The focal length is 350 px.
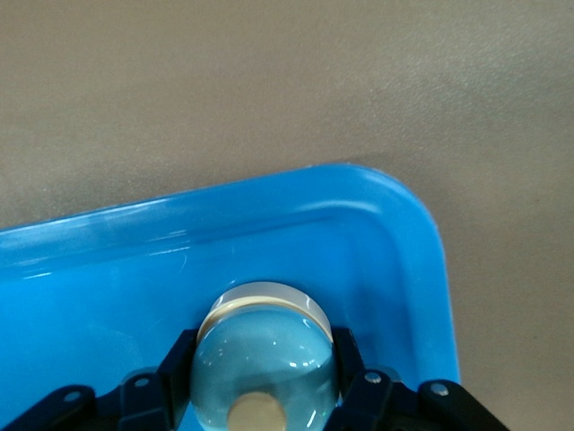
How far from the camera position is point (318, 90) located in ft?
0.451

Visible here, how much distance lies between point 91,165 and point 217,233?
6.3 cm

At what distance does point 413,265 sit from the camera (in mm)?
115

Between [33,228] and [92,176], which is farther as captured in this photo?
[92,176]

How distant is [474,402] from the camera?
0.321ft

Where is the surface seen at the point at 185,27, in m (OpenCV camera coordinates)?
(-0.041, -0.075, 0.136)

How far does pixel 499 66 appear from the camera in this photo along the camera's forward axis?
5.19 inches

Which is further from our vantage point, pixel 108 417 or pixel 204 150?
pixel 204 150

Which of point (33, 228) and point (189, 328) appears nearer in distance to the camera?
point (33, 228)

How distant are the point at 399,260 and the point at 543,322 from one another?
8.5cm

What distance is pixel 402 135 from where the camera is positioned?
0.454 feet

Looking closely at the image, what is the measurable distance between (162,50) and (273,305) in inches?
4.36

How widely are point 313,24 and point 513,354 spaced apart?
16.3 cm

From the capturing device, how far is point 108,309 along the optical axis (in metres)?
0.157

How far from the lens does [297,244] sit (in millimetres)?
146

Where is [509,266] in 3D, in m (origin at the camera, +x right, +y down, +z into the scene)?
(0.093, 0.021, 0.145)

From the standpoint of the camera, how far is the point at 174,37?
13.7 centimetres
